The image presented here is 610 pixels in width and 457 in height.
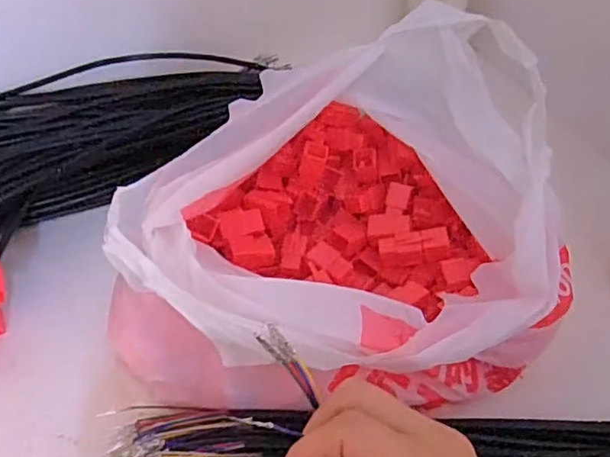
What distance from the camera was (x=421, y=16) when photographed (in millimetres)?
430

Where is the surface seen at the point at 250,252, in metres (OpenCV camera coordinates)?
(-0.037, 0.017, 0.400)

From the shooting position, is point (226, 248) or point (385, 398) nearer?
point (385, 398)

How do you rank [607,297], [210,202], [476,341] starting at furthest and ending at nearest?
[607,297] > [210,202] > [476,341]

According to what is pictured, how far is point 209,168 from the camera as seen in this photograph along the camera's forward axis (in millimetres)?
373

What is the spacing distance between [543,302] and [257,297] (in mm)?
168

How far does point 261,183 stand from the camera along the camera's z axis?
436mm

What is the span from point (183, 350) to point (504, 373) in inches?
7.49

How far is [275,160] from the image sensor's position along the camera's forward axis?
1.453ft

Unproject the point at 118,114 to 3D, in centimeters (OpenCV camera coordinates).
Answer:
(-14.7, -9.1, 47.8)

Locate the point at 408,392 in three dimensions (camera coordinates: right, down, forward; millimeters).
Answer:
(60, 94, 330)

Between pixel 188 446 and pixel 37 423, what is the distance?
0.109m

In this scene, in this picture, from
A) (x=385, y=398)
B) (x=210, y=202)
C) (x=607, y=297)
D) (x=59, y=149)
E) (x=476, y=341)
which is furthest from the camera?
(x=59, y=149)

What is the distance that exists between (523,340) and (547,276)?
4.2 centimetres

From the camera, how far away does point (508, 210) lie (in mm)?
388

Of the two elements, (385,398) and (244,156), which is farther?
(244,156)

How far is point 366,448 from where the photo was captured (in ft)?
0.696

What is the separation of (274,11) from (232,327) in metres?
0.489

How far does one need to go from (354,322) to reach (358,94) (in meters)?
0.211

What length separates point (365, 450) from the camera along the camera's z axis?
212 mm

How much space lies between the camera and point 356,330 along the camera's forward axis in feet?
1.013

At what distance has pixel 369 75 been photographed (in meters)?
0.467

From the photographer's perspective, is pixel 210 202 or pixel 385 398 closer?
pixel 385 398
